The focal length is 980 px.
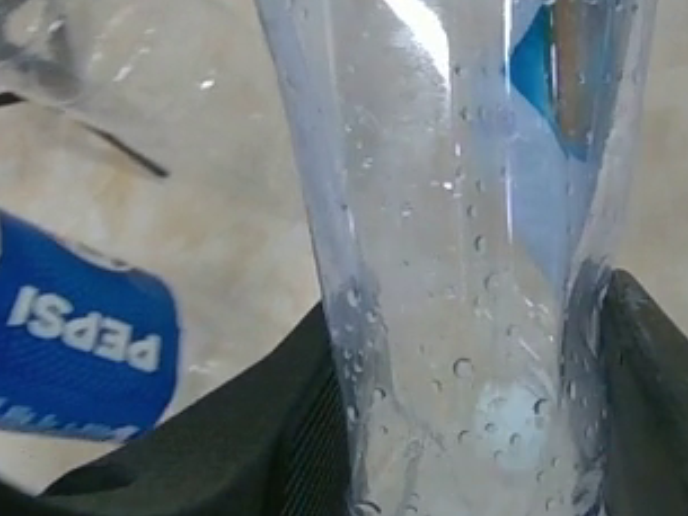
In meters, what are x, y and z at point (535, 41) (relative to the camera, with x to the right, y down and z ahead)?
(0.020, -0.023, 0.099)

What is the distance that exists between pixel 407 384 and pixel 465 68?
36 mm

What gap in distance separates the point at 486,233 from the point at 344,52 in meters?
0.025

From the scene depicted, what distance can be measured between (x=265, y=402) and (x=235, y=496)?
25 millimetres

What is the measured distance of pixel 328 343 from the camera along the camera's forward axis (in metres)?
0.117

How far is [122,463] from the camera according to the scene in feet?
0.274

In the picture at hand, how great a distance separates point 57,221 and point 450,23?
457 millimetres

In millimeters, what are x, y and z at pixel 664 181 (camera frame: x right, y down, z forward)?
(109, -26, 320)

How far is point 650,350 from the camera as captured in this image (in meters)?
0.109

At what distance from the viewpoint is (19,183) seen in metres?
0.562

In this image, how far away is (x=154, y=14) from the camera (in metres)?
0.326

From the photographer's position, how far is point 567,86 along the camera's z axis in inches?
4.00

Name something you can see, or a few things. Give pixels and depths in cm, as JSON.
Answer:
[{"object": "held bottle", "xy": [452, 127], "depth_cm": 10.2}]

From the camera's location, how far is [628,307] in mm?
126

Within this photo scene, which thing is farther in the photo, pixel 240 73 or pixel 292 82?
pixel 240 73

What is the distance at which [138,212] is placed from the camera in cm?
48.9

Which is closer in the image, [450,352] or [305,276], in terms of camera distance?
[450,352]

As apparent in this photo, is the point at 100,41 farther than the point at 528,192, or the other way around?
the point at 100,41
